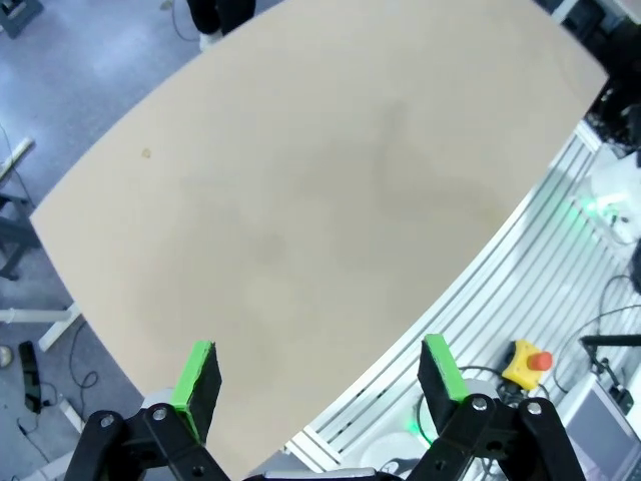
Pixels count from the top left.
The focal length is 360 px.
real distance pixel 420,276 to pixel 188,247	35.3 cm
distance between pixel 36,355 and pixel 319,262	165.1 cm
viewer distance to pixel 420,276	53.3 cm
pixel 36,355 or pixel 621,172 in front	pixel 621,172
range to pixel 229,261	52.9 cm
